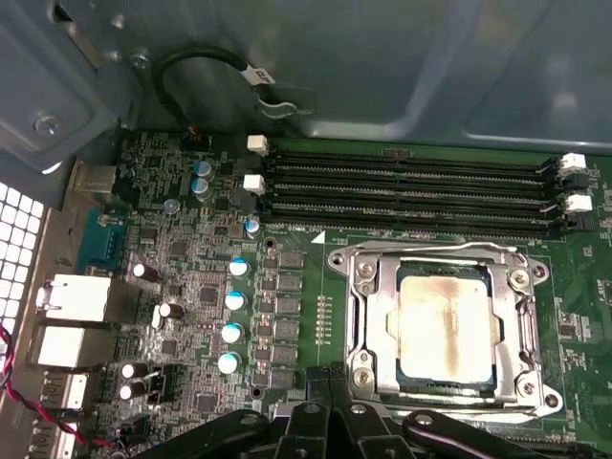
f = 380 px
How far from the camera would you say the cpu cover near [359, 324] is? 16.5 centimetres.
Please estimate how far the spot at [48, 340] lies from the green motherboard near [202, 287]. 6.1 centimetres.
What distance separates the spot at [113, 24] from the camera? 12.7 centimetres.
